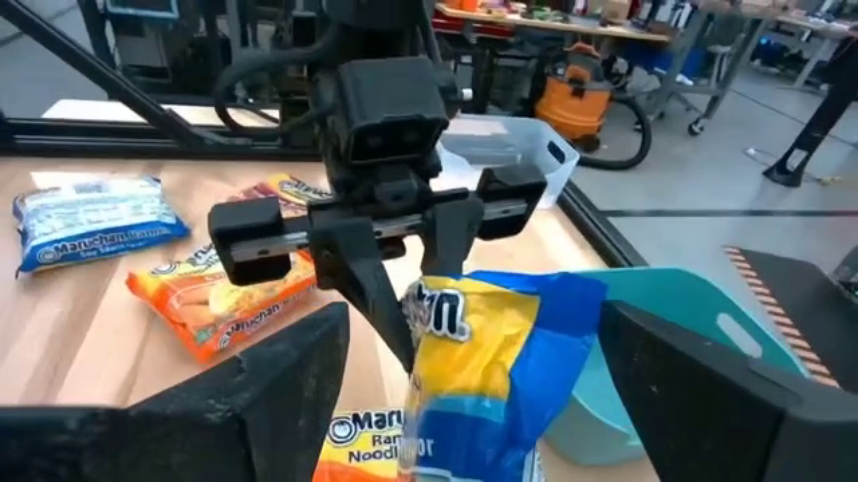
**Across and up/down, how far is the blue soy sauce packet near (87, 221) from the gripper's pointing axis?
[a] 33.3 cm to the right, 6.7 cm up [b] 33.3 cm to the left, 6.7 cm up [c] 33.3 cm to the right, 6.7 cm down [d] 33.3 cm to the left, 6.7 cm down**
[d]

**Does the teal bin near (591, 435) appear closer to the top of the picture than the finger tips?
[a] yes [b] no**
[b]

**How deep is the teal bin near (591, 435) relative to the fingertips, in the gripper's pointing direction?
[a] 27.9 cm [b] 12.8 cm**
[b]

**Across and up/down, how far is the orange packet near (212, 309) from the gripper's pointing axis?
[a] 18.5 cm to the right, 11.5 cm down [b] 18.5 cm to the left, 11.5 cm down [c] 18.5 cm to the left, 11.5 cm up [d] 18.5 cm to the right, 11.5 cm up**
[b]

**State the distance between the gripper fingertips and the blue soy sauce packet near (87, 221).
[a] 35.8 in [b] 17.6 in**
[b]

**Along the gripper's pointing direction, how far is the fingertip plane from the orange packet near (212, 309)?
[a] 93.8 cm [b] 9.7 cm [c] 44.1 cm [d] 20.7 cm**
[d]

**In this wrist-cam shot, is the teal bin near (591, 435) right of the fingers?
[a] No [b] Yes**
[b]

